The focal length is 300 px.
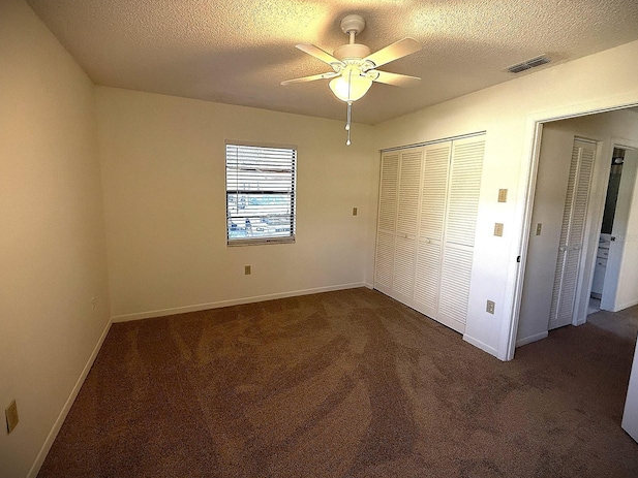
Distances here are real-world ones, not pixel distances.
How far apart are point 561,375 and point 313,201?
3.06 meters

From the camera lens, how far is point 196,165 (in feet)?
11.0

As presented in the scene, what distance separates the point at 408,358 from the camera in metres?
2.65

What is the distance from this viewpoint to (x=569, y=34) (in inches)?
68.2

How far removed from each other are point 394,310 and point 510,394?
1.62 metres

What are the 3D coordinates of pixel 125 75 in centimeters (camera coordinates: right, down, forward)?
(-166, -140, 260)

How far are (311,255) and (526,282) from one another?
246 cm

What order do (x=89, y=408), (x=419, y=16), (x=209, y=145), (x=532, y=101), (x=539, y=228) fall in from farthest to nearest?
(x=209, y=145)
(x=539, y=228)
(x=532, y=101)
(x=89, y=408)
(x=419, y=16)

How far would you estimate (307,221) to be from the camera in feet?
13.3

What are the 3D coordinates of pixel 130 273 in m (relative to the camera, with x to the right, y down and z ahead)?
(-1.99, 0.36, 3.23)

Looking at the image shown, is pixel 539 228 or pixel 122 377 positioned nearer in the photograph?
pixel 122 377

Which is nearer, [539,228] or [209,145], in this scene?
[539,228]

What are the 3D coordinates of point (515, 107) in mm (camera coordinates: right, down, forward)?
(1625, -1086, 2477)

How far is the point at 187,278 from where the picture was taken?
3489 millimetres

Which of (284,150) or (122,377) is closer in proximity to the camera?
(122,377)

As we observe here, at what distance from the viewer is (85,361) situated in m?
2.32

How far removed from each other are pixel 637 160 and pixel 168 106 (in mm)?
5213

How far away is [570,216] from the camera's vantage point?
9.94 ft

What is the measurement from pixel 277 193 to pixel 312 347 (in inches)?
76.0

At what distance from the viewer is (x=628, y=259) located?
3.69 m

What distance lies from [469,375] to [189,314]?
2904 mm

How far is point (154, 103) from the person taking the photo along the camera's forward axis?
3.09 m

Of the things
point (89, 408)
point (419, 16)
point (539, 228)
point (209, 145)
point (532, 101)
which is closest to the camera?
point (419, 16)
